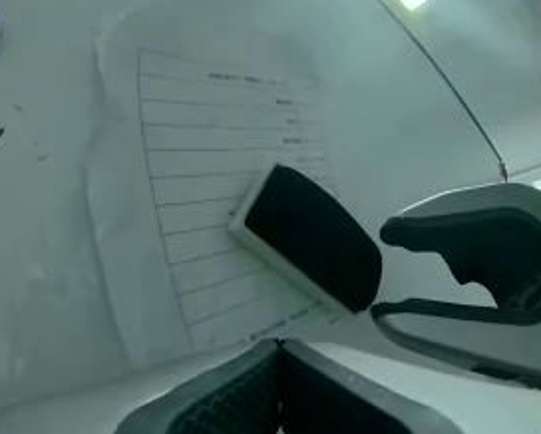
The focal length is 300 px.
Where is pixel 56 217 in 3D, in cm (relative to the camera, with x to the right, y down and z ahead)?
(-10.0, 0.2, 12.3)

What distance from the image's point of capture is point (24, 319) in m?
0.11

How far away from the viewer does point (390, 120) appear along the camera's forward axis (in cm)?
35.2

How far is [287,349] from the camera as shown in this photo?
3.93 inches

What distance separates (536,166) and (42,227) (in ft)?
8.26

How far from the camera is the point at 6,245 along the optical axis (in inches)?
4.25

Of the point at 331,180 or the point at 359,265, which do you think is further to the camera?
the point at 331,180

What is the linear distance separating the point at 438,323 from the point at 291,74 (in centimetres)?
22.3

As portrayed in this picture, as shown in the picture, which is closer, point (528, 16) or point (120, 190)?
point (120, 190)

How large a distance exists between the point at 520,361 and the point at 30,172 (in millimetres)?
234

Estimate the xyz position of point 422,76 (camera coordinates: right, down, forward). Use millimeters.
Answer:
(295, -270, 506)

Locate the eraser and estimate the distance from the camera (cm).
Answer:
(313,235), 18.3 cm

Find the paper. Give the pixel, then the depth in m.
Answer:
[197, 150], 0.176 m

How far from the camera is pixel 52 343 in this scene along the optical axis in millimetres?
111

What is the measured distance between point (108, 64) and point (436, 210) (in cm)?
20.6

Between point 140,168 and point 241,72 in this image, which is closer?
point 140,168

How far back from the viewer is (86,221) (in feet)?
0.43

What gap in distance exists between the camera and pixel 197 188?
0.17m

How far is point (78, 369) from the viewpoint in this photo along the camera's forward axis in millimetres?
115
